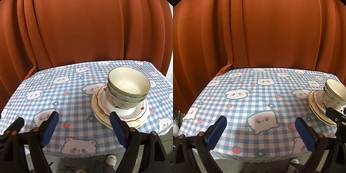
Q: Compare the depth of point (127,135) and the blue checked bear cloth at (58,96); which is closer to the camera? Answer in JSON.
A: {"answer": "point (127,135)"}
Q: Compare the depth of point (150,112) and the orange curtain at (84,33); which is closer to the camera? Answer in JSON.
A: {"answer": "point (150,112)"}
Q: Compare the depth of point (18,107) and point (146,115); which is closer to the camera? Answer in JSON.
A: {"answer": "point (146,115)"}
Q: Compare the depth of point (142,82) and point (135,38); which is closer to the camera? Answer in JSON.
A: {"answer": "point (142,82)"}
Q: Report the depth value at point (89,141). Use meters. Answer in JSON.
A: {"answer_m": 0.192}
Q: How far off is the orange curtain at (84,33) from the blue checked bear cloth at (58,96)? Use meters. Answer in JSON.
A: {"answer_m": 0.445}
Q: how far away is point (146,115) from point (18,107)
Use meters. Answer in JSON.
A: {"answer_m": 0.547}
